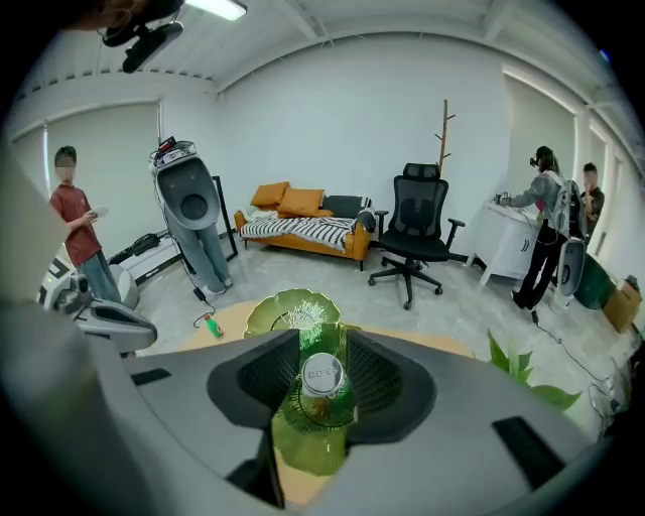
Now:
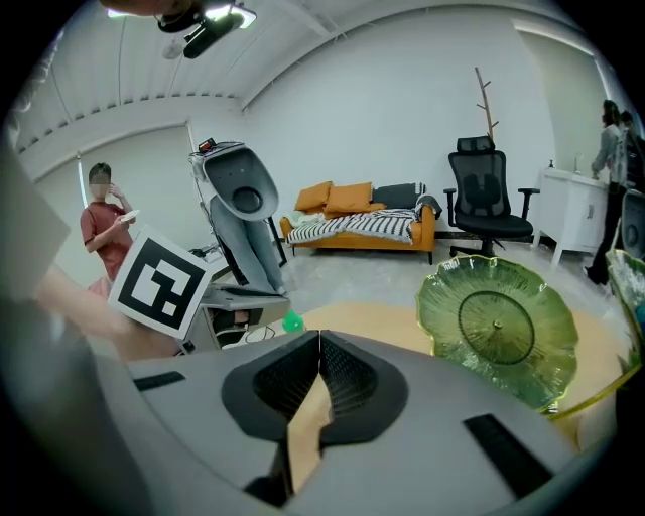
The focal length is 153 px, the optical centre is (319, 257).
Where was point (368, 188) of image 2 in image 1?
[320, 195]
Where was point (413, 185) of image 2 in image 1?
[360, 199]
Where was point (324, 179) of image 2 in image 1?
[282, 179]
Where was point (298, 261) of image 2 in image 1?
[249, 254]
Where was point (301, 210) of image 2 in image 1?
[257, 205]
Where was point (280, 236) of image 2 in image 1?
[233, 228]
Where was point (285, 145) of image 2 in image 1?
[251, 139]
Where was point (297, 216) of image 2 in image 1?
[252, 211]
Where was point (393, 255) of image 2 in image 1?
[332, 258]
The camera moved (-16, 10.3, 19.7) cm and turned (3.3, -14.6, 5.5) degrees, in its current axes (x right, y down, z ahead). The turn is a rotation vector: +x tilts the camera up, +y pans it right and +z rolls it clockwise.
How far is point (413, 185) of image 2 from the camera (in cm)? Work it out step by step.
Match in image 1: (360, 199)
Lens distortion: too large to triangulate
Estimated depth: about 142.7 cm
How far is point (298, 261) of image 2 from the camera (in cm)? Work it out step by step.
Match in image 1: (249, 254)
Lens distortion: small
Corrected for the turn = (249, 254) rotated by (-3.3, 14.6, -5.5) degrees = (292, 267)
Parallax in x = 292 - 298 = -6 px, too small to triangulate
Estimated depth: about 196.4 cm
